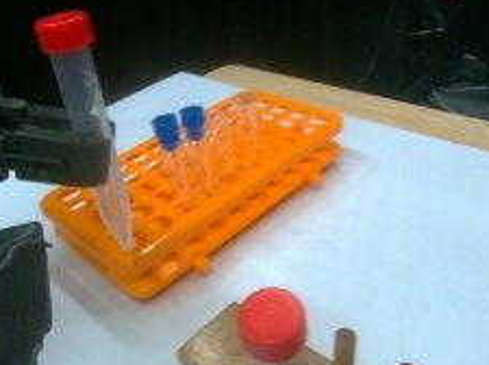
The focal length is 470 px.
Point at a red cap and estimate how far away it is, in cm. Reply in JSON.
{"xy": [270, 318], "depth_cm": 14.0}
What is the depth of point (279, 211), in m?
0.40
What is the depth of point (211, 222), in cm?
33.9
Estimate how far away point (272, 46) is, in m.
1.67
